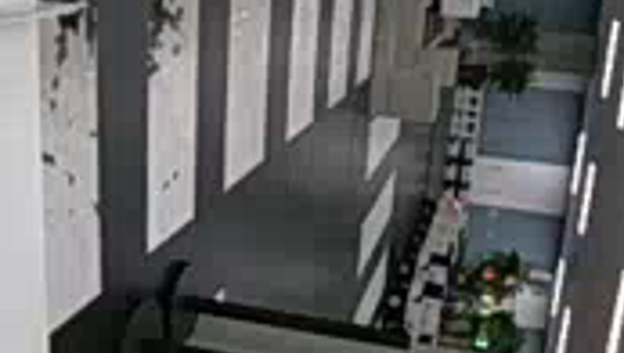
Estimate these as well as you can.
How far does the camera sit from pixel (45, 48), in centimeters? That's 190.5 centimeters.
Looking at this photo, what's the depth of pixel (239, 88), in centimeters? That's 336.9 centimeters.
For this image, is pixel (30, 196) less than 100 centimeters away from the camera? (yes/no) yes
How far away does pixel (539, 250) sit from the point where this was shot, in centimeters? Roughly 1468.2 centimeters.
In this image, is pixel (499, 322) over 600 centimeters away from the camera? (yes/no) yes
